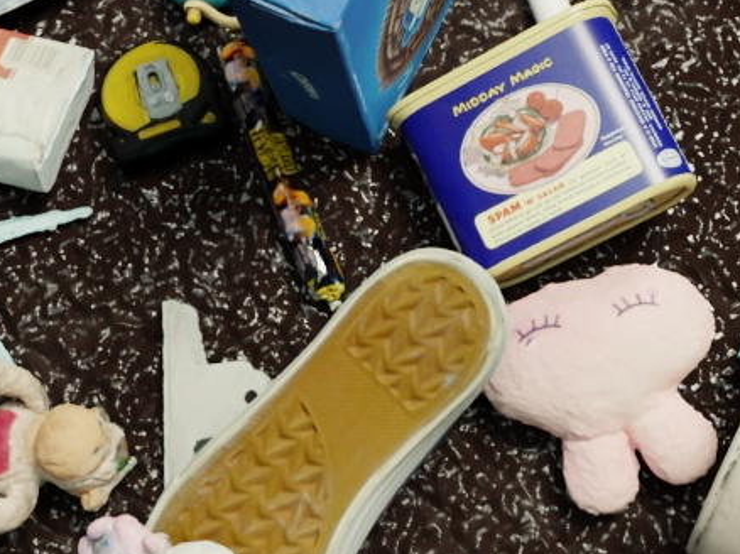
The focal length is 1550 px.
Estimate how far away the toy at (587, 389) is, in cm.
69.4
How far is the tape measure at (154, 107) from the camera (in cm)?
76.2
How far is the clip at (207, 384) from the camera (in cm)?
72.5
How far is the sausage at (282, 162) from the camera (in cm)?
75.4
